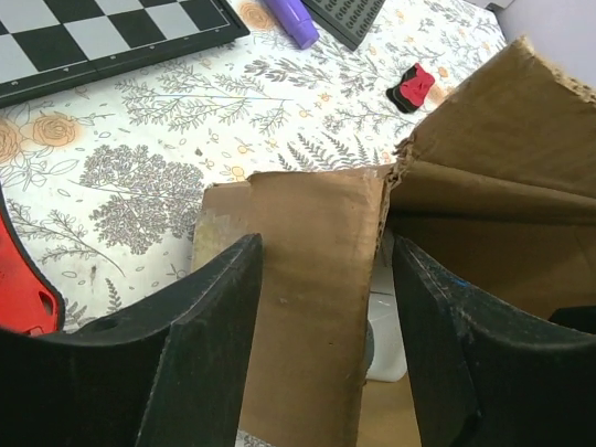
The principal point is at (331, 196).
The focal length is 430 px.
Query: What is the position of the red-handled cutter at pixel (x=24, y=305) in meters, measured from the camera along the axes x right, y down, z forward?
Result: (-0.177, 0.063, 0.248)
